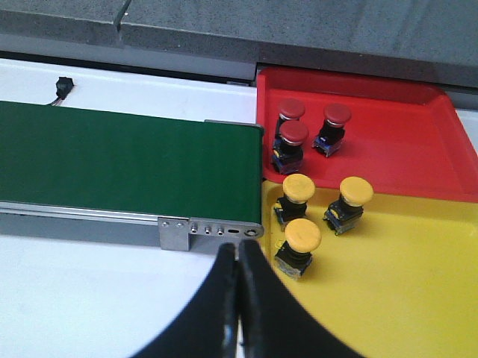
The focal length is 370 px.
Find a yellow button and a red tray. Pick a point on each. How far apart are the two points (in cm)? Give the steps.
Yellow button: pixel (302, 233), depth ≈ 38.2 cm
Red tray: pixel (407, 143), depth ≈ 59.0 cm
Difference in the image plane ≈ 23.0 cm
Depth difference = 59.0 - 38.2 = 20.8 cm
Distance = √(difference in the image plane² + depth difference²) = √(23.0² + 20.8²) = 31.0 cm
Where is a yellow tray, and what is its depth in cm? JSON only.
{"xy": [390, 285], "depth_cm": 43.3}
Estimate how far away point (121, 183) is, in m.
0.409
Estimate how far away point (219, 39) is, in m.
0.574
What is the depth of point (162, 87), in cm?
62.8
